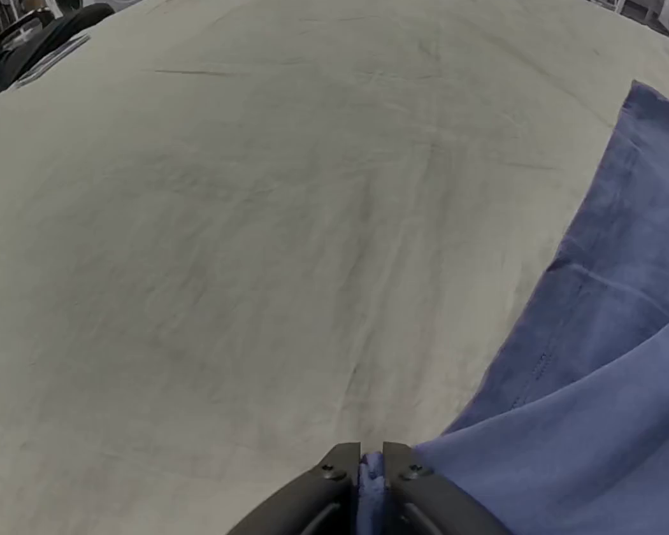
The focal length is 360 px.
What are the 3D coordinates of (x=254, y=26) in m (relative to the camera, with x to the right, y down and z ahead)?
(-0.093, -0.265, 0.339)

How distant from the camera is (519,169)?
18.2cm

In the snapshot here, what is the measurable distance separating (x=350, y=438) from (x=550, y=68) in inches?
13.89

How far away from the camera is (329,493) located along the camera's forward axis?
7.6cm

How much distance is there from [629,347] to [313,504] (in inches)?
5.50

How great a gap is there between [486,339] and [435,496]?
0.07m

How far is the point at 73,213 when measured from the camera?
187mm

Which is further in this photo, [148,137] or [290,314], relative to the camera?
[148,137]

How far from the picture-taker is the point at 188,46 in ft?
1.06

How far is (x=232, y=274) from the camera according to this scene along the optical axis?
0.15 m

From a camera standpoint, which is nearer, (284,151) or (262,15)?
(284,151)

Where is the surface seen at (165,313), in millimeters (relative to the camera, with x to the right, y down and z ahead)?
(-72, 18, 143)

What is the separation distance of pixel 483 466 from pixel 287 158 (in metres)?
0.17

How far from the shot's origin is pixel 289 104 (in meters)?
0.23

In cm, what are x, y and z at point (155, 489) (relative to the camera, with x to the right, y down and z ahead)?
(-6.6, 7.7, 10.3)

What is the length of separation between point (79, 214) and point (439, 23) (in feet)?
1.23

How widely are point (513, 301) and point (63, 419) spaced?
19.7 cm

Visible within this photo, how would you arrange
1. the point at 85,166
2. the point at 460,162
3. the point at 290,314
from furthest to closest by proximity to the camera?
the point at 85,166 → the point at 460,162 → the point at 290,314

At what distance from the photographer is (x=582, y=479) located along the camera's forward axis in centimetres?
9.6

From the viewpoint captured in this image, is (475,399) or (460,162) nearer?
(475,399)

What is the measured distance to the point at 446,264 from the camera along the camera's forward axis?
0.15 metres

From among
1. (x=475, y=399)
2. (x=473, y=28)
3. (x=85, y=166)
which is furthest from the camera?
(x=473, y=28)

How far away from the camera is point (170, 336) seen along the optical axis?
0.450 ft
